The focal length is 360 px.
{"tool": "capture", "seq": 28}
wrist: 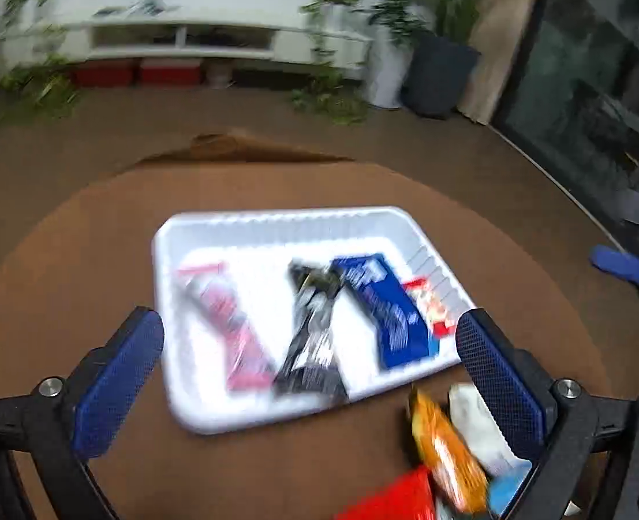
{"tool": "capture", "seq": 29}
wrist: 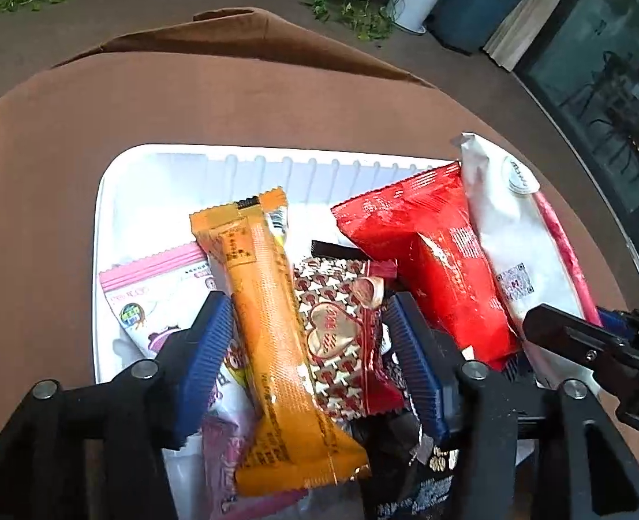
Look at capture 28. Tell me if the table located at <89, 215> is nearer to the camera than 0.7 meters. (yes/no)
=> Yes
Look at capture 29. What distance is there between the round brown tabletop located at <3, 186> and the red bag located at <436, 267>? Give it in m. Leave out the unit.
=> 0.270
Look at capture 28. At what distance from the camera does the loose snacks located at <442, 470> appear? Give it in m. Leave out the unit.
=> 0.264
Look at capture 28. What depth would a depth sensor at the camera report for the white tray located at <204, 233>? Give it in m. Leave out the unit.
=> 0.392
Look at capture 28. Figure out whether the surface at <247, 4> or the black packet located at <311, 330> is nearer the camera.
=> black packet located at <311, 330>
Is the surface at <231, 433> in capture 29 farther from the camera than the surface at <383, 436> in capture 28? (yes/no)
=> No
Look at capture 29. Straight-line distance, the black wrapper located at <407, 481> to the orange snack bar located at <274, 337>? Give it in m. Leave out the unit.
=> 0.088
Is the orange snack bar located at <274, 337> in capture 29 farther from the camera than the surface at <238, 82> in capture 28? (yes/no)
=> No
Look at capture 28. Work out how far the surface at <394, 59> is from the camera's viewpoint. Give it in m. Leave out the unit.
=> 2.207
